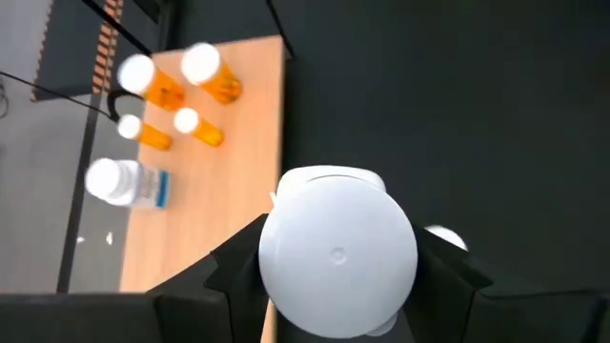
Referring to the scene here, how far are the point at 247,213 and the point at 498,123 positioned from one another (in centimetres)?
30.9

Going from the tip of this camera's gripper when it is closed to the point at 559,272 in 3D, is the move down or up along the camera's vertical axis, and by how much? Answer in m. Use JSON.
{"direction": "down", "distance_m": 0.080}

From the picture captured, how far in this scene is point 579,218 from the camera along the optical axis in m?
0.314

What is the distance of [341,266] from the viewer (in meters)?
0.077

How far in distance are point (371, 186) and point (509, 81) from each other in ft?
1.225

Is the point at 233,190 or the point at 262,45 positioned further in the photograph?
the point at 262,45

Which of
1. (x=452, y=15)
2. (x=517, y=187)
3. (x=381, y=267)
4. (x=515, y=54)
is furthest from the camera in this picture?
(x=452, y=15)

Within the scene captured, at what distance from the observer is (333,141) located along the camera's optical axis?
400mm

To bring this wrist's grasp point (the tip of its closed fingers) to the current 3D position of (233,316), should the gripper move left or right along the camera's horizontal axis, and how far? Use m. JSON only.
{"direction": "left", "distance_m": 0.025}

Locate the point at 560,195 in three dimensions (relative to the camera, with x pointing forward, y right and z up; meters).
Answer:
(0.322, 0.267, -0.022)

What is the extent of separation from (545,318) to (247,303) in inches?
2.16

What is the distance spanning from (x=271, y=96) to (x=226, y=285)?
346mm

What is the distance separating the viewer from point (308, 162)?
0.403 m

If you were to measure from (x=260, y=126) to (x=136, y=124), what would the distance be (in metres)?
0.143

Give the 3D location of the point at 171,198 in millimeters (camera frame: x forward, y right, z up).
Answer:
(389, -173, -30)

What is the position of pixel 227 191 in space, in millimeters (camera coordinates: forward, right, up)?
(372, -97, -21)

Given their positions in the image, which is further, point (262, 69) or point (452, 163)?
point (262, 69)

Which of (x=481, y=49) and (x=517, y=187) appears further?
(x=481, y=49)

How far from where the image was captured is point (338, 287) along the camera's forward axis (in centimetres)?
7.7

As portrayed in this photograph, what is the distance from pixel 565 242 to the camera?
31.3 cm

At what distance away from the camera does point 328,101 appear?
0.413 m

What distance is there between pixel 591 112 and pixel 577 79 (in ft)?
0.134

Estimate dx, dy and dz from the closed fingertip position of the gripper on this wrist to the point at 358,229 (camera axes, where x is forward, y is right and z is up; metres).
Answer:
(-0.032, 0.003, 0.005)

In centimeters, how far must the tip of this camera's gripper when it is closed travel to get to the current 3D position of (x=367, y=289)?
3.4

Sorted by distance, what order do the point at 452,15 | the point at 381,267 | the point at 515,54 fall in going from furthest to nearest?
the point at 452,15 > the point at 515,54 > the point at 381,267

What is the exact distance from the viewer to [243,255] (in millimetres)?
73

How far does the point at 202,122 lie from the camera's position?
34.6cm
